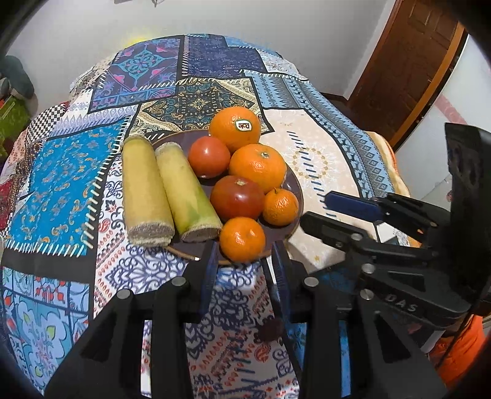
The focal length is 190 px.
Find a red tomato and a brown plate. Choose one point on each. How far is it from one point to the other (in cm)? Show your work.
Red tomato: pixel (236, 195), depth ≈ 15.6 cm
Brown plate: pixel (190, 251), depth ≈ 14.0 cm
Gap across the image ≈ 5.7 cm
Depth gap = 15.6 - 14.0 = 1.6 cm
Straight-line distance = sqrt(gap across the image^2 + depth gap^2) = sqrt(5.7^2 + 1.6^2) = 5.9 cm
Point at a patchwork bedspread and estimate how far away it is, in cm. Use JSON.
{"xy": [171, 83], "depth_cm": 32.0}
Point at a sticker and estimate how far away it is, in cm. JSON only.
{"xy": [242, 125], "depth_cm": 20.4}
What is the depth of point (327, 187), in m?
0.243
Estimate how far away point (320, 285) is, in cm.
7.2
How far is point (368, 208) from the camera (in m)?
0.137
